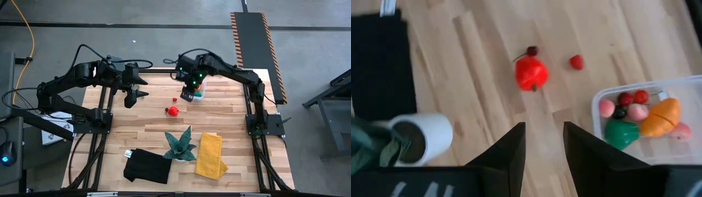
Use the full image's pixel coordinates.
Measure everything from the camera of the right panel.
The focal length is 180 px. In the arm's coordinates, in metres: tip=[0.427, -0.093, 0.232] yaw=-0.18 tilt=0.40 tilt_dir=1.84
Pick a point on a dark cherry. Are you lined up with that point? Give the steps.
Dark cherry: at (531, 51)
Spot straight below the gripper: (558, 108)
Offset right in the image ≈ -0.050 m
Offset up in the image ≈ 0.105 m
Image right, in the arm's axes = (cos(yaw), sin(yaw)) = (cos(-0.18), sin(-0.18)) = (0.984, -0.179)
Image up, in the arm's axes = (-sin(yaw), cos(yaw)) = (0.179, 0.984)
Move = offset right * image right + offset up * image up = -0.050 * (0.984, -0.179) + 0.105 * (0.179, 0.984) = (-0.030, 0.112) m
New position = tip + move = (0.427, -0.093) + (-0.030, 0.112) = (0.397, 0.019) m
Length of the move = sqrt((-0.030)^2 + 0.112^2) = 0.116 m
Lined up (within 0.02 m)? 0.116 >= 0.02, so no
